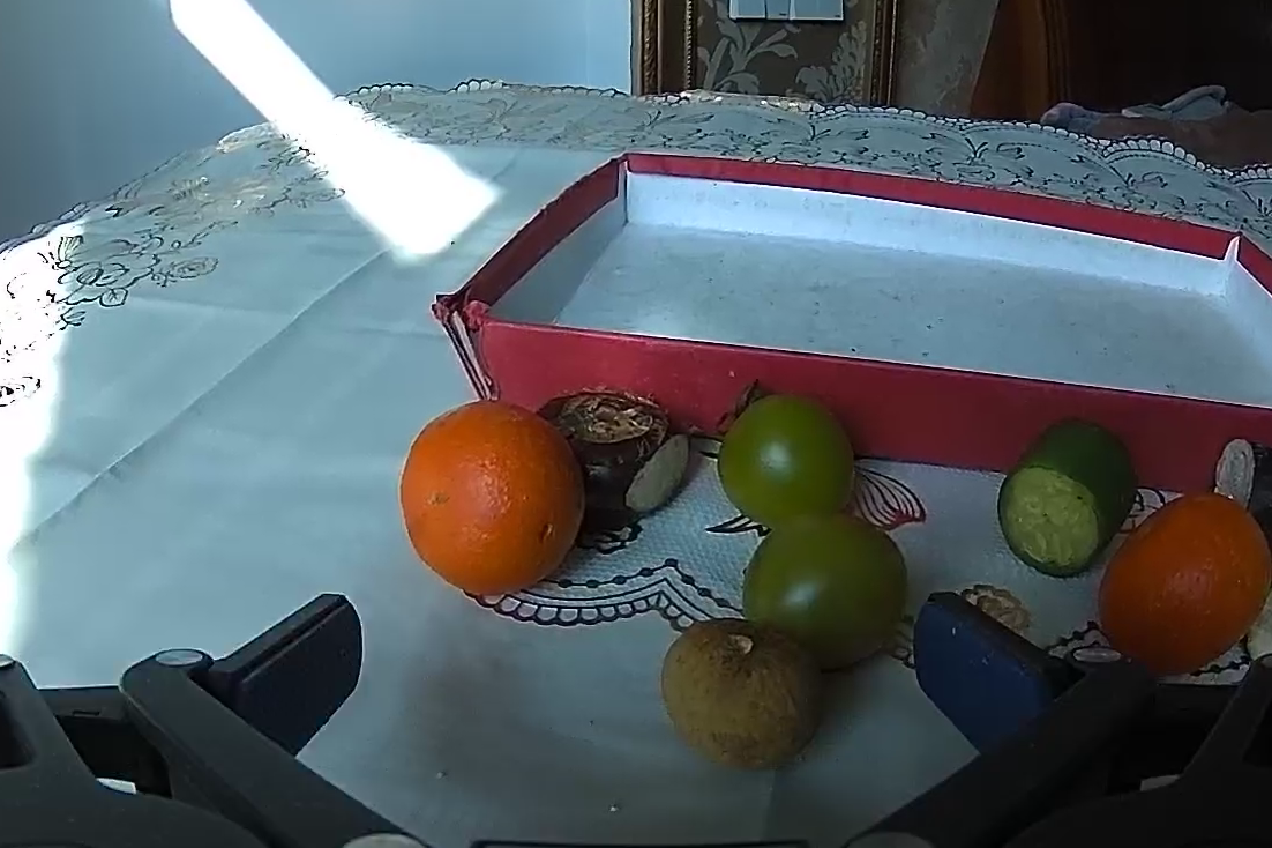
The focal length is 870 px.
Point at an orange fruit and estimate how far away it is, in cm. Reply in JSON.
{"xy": [491, 489], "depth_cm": 17.8}
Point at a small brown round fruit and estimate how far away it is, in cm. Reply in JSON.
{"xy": [741, 692], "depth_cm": 14.4}
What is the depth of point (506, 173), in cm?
49.0
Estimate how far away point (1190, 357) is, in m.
0.297
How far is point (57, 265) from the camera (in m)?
0.375
